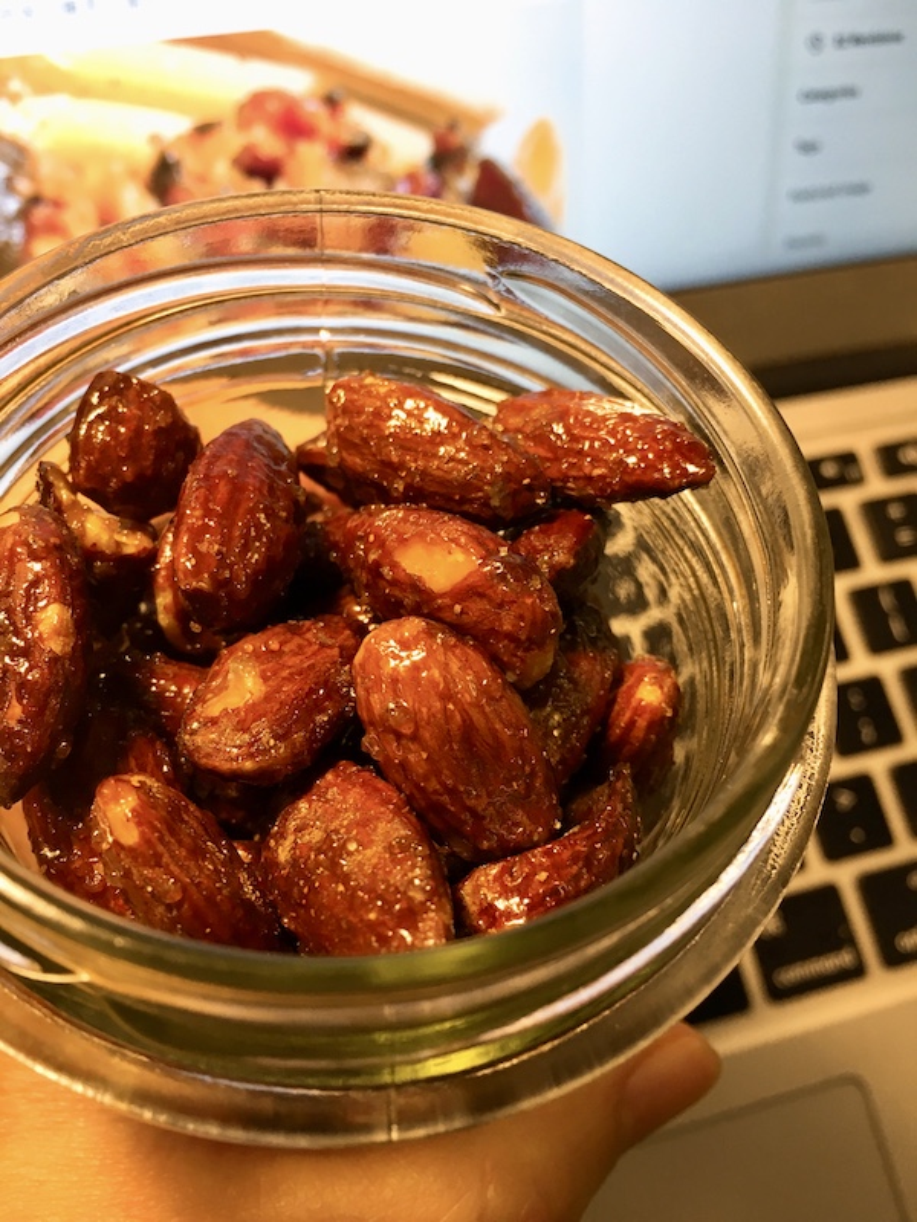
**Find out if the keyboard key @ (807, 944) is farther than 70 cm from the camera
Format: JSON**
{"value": false}

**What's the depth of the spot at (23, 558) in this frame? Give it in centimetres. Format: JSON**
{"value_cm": 24.2}

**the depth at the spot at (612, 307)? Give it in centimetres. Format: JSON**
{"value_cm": 27.0}

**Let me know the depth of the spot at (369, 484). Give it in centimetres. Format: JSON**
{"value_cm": 26.2}

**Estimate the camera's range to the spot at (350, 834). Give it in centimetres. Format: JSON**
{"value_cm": 22.7}

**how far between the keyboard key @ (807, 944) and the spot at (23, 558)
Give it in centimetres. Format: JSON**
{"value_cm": 16.8}

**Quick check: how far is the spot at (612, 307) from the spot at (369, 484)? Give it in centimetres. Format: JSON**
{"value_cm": 4.6}

